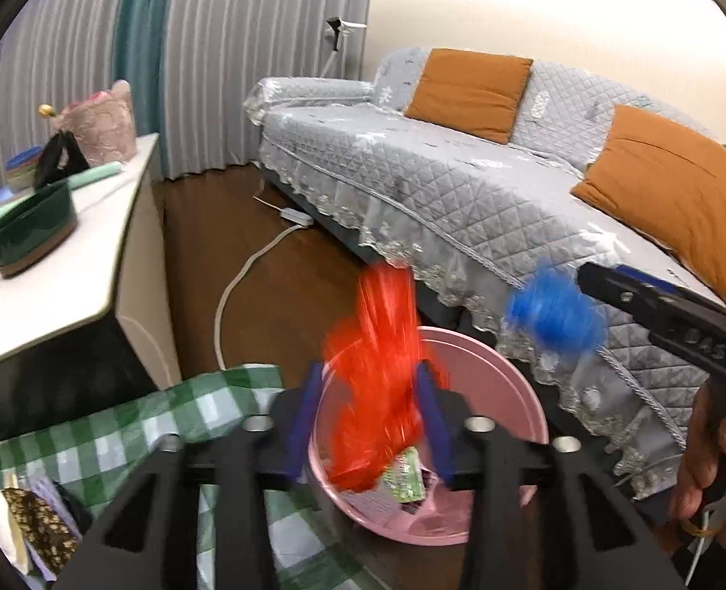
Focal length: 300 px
(1) How far does pixel x=561, y=337 lie from the point of view of this shot? Roughly is fine. Tell me briefly.
Solution: Judging by eye, pixel x=561, y=337 is 6 inches from the camera.
(2) what's the gap in depth from pixel x=473, y=190 to pixel x=284, y=293
Roughly is fine. Use a full sentence.
Solution: The distance from the camera to pixel x=284, y=293 exceeds that to pixel x=473, y=190 by 13 inches.
(3) Find the distance between pixel x=529, y=356 and the camera. Roughly is fine. Tell me briefly.
Solution: Pixel x=529, y=356 lies at roughly 19 inches from the camera.
